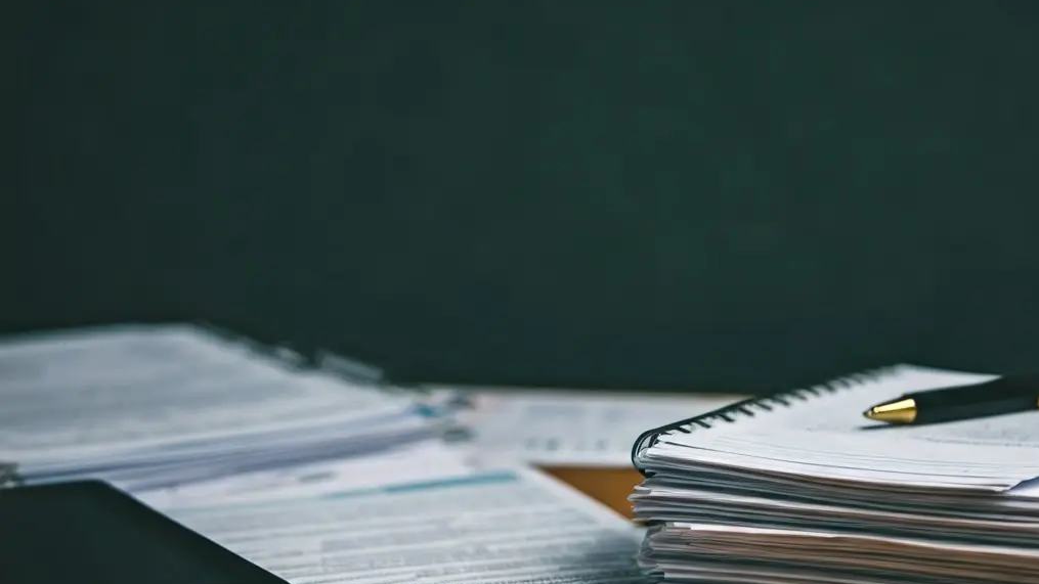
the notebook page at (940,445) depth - 1.02 meters
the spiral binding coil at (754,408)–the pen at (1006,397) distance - 0.12 meters
